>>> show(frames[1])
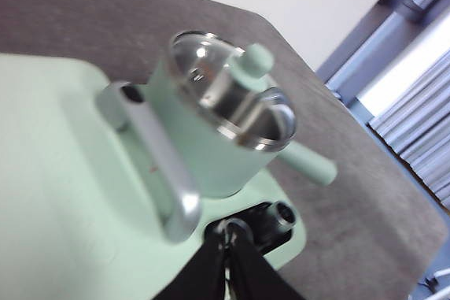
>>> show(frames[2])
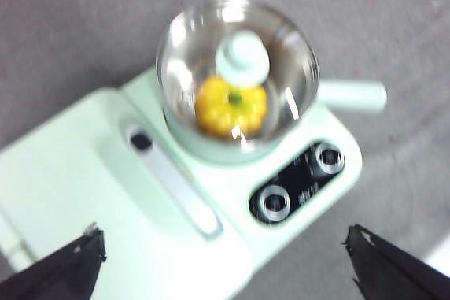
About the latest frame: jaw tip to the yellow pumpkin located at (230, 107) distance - 23 centimetres.
